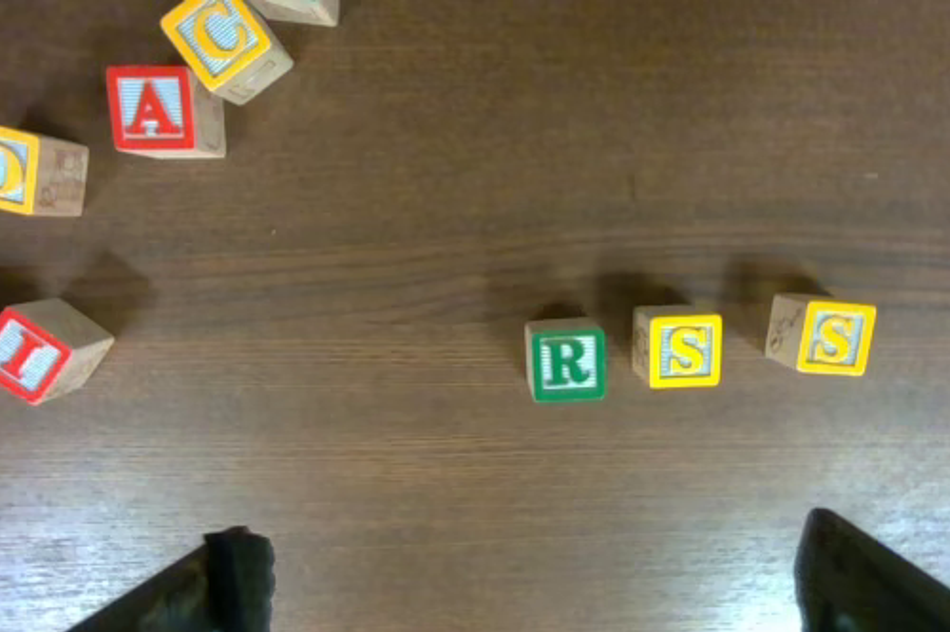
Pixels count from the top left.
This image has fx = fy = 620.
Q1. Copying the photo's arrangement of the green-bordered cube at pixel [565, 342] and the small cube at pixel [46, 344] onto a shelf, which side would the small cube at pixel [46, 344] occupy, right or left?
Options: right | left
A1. left

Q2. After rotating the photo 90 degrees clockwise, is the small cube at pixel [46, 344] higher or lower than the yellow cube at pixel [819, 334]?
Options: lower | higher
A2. higher

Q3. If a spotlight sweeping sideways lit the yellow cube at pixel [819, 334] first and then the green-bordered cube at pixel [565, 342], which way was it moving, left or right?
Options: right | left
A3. left

